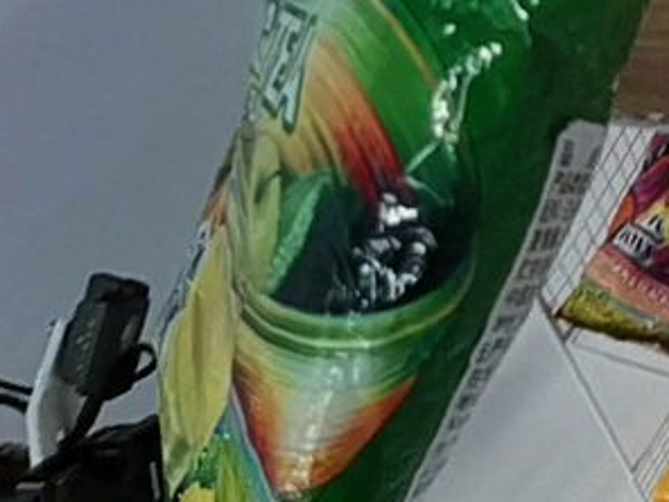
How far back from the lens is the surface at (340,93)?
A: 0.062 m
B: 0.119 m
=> A
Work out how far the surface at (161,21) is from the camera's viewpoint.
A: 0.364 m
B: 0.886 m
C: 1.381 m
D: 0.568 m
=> D
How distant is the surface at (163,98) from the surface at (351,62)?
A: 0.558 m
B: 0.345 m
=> A
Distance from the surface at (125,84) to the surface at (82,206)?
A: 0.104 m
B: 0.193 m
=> A
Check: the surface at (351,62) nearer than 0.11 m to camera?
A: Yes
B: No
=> A
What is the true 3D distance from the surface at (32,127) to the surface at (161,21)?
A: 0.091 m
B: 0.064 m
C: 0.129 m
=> C
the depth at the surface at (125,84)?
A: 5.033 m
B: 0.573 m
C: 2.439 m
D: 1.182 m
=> B
